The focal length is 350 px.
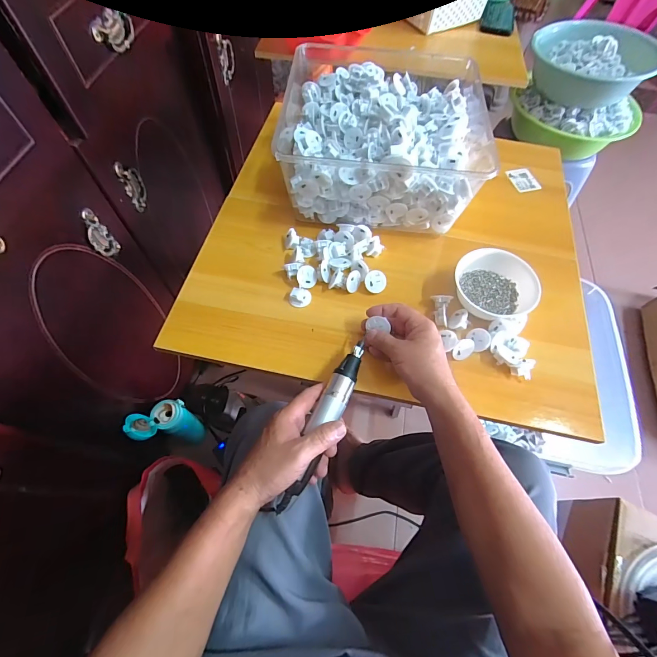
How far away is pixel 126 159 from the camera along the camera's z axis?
54.8 centimetres

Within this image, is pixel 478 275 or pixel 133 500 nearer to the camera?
pixel 478 275

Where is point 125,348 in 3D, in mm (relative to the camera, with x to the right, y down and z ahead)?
(-391, 39, 677)

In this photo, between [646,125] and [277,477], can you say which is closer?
[277,477]

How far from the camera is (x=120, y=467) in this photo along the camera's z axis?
2.253ft

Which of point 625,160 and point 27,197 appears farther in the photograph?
point 625,160

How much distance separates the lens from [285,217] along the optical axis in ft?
1.938

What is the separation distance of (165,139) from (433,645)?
33.20 inches

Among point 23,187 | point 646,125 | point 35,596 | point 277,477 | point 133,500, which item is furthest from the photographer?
point 646,125

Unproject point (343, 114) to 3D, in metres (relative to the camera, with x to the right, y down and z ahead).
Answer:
(0.023, -0.333, 0.547)

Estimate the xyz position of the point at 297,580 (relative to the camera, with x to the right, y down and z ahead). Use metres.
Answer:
(-0.036, 0.293, 0.407)

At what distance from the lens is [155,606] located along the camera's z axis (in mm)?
297

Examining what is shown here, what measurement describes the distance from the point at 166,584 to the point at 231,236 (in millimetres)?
457

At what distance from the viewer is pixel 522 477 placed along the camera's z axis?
0.428 meters

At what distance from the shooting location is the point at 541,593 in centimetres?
30.0

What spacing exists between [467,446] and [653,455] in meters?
0.854

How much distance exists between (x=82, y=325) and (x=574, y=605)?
709 mm

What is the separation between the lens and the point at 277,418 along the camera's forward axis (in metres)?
0.388

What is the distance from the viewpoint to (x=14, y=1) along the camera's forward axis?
343mm

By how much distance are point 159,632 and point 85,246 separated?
18.79 inches

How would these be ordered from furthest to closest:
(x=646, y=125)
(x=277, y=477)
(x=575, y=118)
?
(x=646, y=125) > (x=575, y=118) > (x=277, y=477)

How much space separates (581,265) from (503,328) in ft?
3.051

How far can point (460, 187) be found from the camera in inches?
19.26
